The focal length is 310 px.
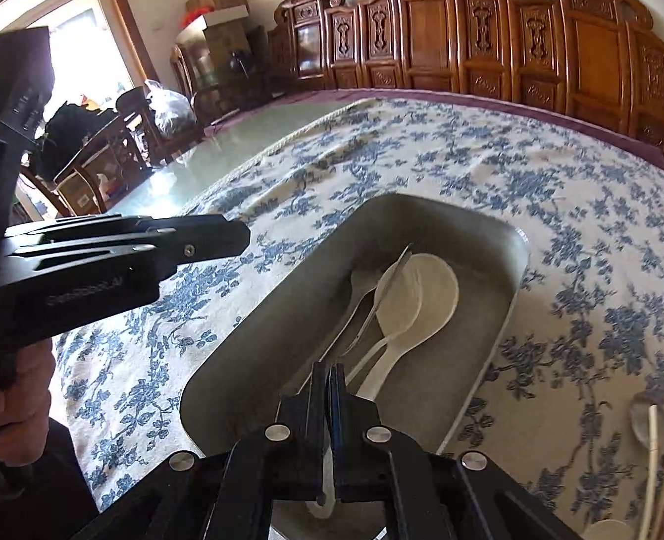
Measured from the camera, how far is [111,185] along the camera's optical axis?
112.5 cm

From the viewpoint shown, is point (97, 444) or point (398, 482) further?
point (97, 444)

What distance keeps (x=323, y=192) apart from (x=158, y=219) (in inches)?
9.59

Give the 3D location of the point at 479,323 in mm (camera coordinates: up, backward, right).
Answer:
(-34, -186, 99)

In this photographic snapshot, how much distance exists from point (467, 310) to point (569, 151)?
37.2 cm

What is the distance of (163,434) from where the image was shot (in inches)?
6.86

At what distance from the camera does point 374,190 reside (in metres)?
0.33

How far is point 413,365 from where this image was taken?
0.582ft

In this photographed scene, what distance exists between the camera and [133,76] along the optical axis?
149.6 centimetres

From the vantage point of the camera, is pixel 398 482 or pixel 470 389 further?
pixel 470 389

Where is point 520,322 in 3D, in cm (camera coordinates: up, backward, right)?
(-3.4, -18.0, 13.0)

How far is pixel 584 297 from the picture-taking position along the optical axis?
176 millimetres

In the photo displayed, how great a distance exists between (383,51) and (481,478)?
5.055 ft

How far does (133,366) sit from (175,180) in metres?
0.48

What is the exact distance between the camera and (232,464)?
0.198ft

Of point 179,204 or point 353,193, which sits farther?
point 179,204

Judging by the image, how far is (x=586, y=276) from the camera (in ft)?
0.62

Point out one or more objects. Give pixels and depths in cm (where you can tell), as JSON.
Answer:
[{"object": "pale spoons", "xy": [428, 290], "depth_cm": 18.5}, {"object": "tray", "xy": [502, 321]}]
